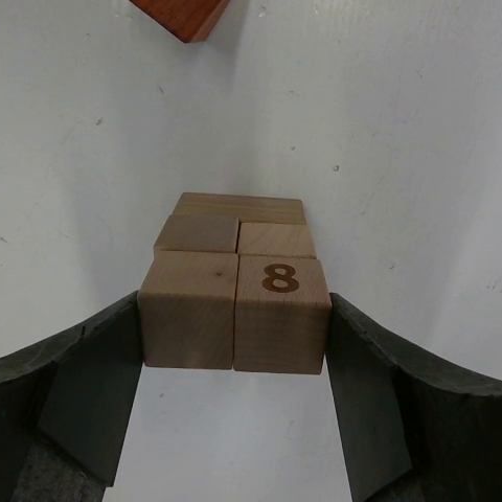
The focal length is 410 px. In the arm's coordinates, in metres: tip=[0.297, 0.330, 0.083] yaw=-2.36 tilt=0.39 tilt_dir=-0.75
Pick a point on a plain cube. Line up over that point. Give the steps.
Plain cube: pixel (260, 240)
Spot straight below the gripper: (235, 300)
Offset right in the image ≈ 0.010 m
Offset up in the image ≈ 0.014 m
Image right, in the arm's axes = (cos(yaw), sin(yaw)) = (cos(-2.36), sin(-2.36)) = (-0.710, -0.704)
Image up, in the arm's axes = (-sin(yaw), cos(yaw)) = (0.704, -0.710)
Move = offset right × image right + offset up × image up = 0.010 × (-0.710, -0.704) + 0.014 × (0.704, -0.710) = (0.003, -0.017) m
New position = tip + move = (0.297, 0.330) + (0.003, -0.017) = (0.300, 0.313) m
Length of the move = √(0.003² + (-0.017)²) = 0.017 m
Lined up before the move (within 0.02 m)? 0.017 < 0.02, so yes
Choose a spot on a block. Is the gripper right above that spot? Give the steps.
Block: pixel (186, 292)
Spot straight below the gripper: (235, 300)
Offset right in the image ≈ -0.013 m
Offset up in the image ≈ 0.015 m
Image right, in the arm's axes = (cos(yaw), sin(yaw)) = (cos(-2.36), sin(-2.36)) = (-0.710, -0.704)
Image up, in the arm's axes = (-sin(yaw), cos(yaw)) = (0.704, -0.710)
Move = offset right × image right + offset up × image up = -0.013 × (-0.710, -0.704) + 0.015 × (0.704, -0.710) = (0.020, -0.001) m
New position = tip + move = (0.297, 0.330) + (0.020, -0.001) = (0.317, 0.329) m
Length of the move = √(0.020² + (-0.001)²) = 0.02002 m
Lined up (within 0.02 m)? 0.02002 ≥ 0.02, so no
